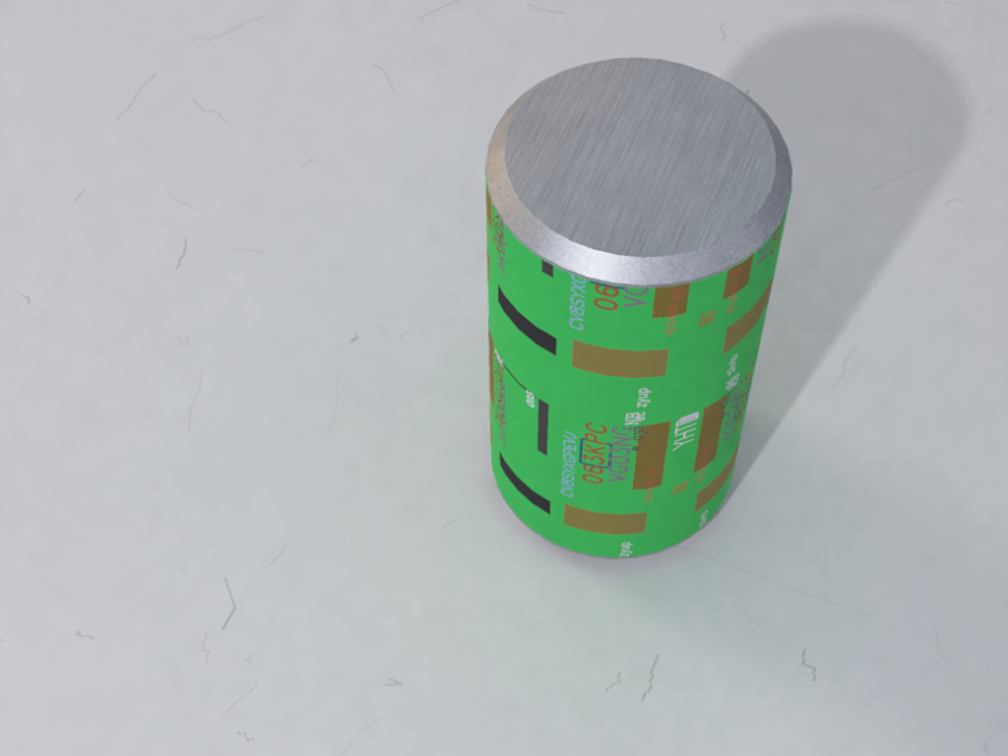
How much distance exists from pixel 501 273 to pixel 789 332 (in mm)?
142

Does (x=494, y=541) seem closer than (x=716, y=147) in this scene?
No

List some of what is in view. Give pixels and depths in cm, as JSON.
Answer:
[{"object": "can", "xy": [627, 297], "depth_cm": 33.8}]

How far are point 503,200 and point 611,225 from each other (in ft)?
0.080

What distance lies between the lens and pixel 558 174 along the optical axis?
34.7 centimetres

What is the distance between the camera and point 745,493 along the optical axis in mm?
444

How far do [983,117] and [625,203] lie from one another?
0.228m

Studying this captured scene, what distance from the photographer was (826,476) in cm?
44.7

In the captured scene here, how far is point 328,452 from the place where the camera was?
0.452m

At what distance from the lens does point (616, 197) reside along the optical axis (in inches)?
13.51

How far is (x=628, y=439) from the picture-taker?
0.381m

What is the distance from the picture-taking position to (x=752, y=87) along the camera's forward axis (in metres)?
0.533

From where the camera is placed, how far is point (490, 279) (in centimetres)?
37.4

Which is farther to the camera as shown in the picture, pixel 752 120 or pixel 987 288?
pixel 987 288

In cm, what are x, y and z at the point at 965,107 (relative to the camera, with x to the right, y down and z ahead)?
(14.8, -8.7, 52.7)

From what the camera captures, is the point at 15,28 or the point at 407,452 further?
the point at 15,28

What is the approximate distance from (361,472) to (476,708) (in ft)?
0.250

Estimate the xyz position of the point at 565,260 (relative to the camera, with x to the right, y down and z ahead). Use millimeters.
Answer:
(13, -24, 337)
